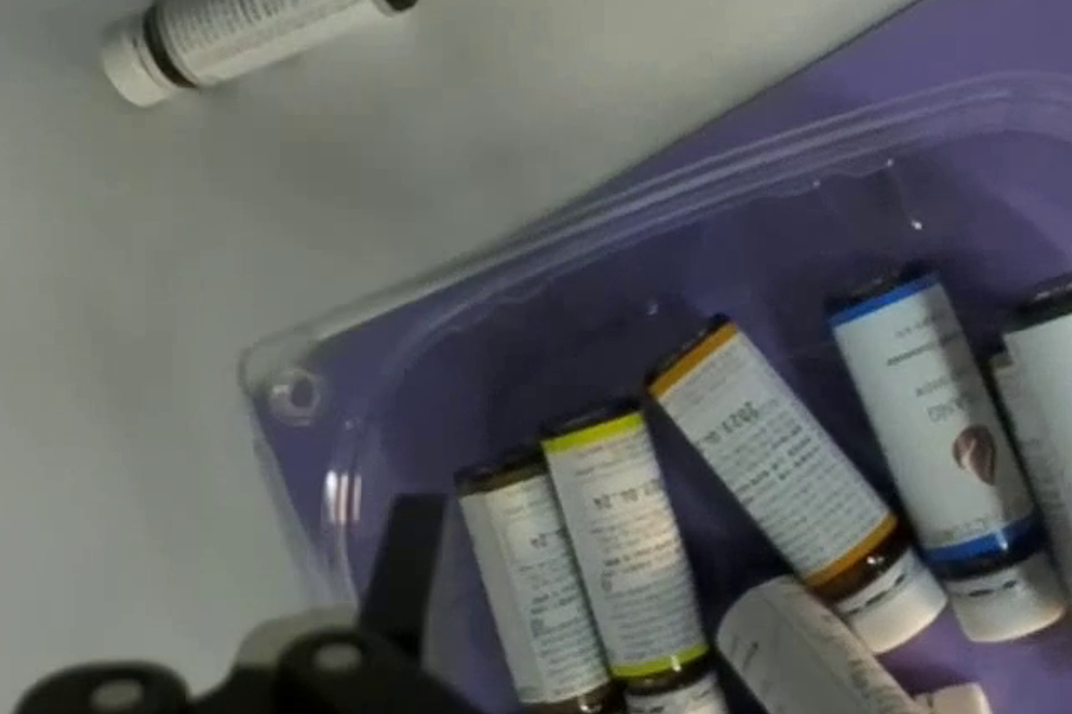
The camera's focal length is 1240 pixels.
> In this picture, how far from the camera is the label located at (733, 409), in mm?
Approximately 260 mm
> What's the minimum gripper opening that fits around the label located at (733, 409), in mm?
Approximately 23 mm
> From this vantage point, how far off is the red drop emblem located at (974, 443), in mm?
Approximately 246 mm
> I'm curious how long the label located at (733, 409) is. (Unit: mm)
Approximately 56 mm
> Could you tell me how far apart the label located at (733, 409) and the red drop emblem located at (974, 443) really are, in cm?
Approximately 4.9 cm
